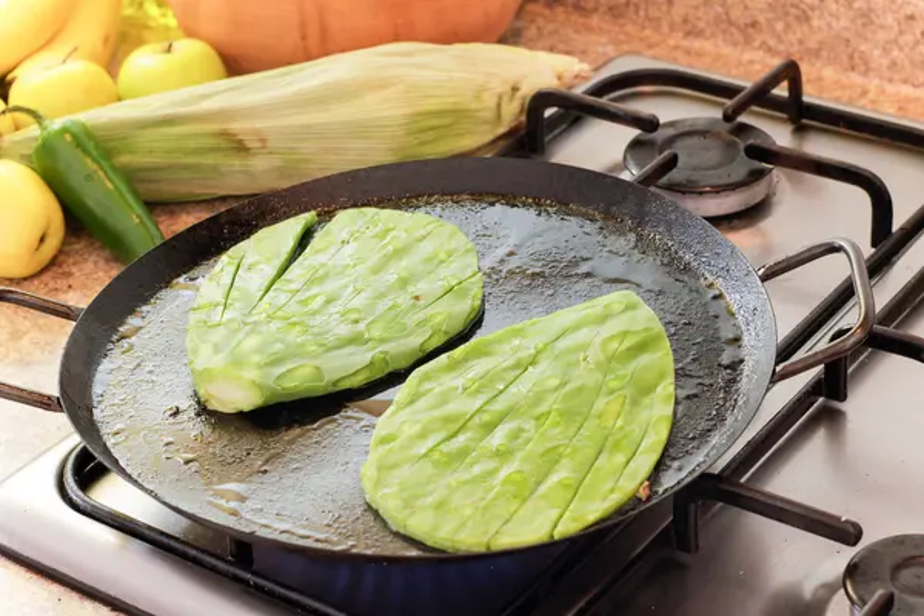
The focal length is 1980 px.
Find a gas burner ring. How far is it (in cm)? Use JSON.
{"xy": [706, 164], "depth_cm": 121.4}
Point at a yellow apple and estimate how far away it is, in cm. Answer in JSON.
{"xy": [62, 90], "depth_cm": 130.5}
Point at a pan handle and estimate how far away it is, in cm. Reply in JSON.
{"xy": [858, 290], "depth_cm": 98.8}
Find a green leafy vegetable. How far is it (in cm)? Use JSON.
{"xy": [525, 430], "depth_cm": 96.0}
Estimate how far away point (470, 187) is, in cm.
116.3
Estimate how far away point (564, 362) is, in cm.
99.8
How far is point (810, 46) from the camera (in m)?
1.37
